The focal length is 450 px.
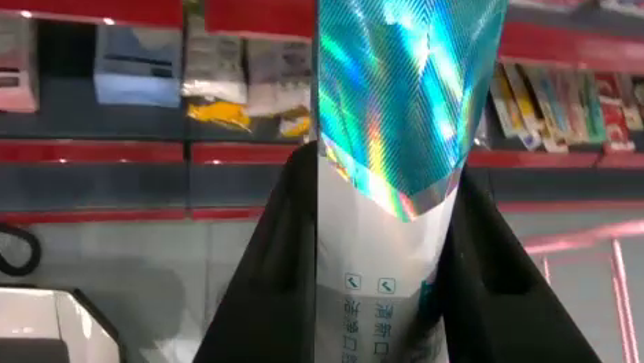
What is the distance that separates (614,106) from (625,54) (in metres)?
0.592

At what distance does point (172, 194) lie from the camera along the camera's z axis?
1083mm

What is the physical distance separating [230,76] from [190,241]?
583 mm

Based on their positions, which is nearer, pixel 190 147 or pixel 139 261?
pixel 190 147

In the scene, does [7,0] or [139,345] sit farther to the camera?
[139,345]

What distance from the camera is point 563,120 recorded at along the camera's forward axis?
902 millimetres

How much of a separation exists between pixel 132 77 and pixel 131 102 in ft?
0.145

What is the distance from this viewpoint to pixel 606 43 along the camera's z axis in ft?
1.467

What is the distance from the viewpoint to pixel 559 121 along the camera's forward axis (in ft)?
2.950

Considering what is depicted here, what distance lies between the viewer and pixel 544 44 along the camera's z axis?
0.432 meters

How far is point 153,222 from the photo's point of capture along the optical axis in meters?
1.146

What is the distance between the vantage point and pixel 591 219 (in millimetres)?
1456

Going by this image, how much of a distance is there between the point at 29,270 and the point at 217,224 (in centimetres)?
43.3

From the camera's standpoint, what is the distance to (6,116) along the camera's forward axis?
0.655 m

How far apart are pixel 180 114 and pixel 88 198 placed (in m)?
0.468

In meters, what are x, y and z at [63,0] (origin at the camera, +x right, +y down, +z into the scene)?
(-0.182, -0.127, 0.316)

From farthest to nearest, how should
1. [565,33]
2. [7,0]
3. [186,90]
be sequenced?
1. [186,90]
2. [565,33]
3. [7,0]

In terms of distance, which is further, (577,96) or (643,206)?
(643,206)

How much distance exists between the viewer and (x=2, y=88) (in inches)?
24.76

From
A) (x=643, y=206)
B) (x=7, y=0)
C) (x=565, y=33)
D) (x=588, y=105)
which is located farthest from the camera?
(x=643, y=206)

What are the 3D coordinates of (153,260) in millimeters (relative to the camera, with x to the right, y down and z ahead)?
(-425, 199, 1136)

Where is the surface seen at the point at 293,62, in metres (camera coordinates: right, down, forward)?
(-0.048, -0.189, 0.713)

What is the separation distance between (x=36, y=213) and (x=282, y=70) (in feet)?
2.313
